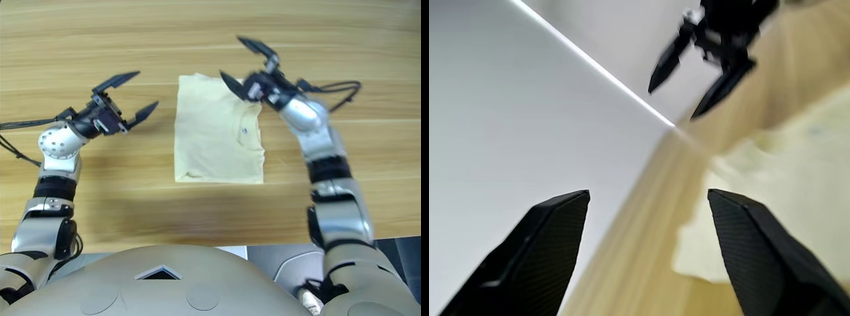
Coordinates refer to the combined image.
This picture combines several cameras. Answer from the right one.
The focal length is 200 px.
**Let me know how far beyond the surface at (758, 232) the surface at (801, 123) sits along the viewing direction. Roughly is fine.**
around 21 cm

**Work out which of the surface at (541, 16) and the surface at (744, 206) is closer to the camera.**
the surface at (744, 206)

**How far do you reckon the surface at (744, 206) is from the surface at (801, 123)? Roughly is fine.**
around 28 cm

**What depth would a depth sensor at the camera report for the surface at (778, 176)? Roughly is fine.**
around 24 cm

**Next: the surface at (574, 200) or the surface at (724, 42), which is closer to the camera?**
the surface at (574, 200)

